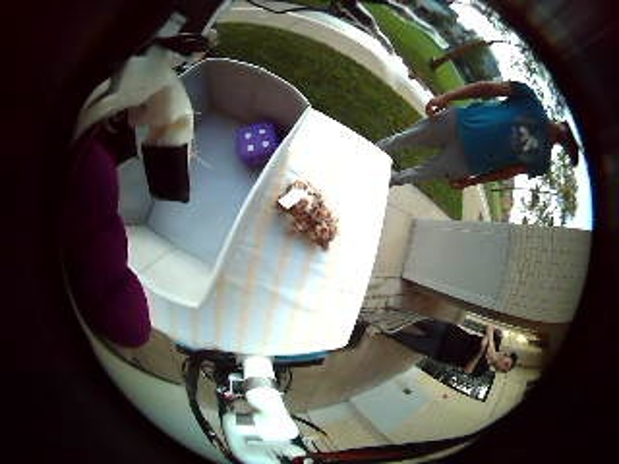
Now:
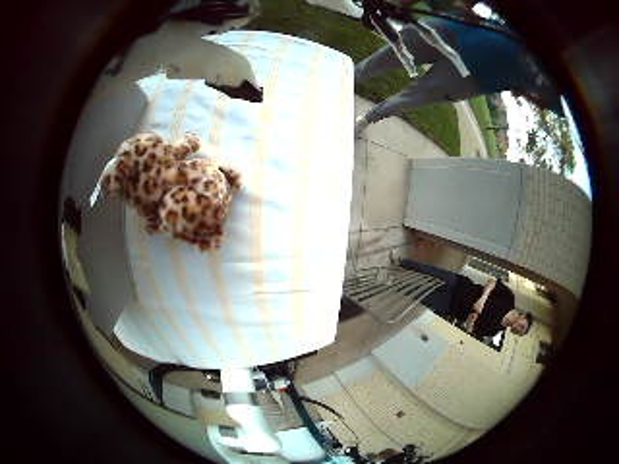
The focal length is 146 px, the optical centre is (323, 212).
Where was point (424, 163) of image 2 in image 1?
[426, 223]
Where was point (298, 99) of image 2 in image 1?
[365, 184]
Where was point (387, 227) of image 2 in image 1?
[387, 276]
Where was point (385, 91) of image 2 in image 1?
[401, 159]
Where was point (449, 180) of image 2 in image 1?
[446, 240]
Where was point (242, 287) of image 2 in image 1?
[316, 279]
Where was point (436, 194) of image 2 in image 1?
[433, 251]
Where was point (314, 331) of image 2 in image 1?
[339, 328]
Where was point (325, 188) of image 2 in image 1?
[369, 233]
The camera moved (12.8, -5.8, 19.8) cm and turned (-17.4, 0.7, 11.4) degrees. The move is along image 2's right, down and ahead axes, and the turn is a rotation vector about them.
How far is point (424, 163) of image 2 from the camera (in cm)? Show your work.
In image 1: (426, 223)
Lens distortion: too large to triangulate
Depth ≈ 130.9 cm
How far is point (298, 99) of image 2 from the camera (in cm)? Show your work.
In image 1: (365, 184)
Lens distortion: too large to triangulate
Depth ≈ 18.6 cm
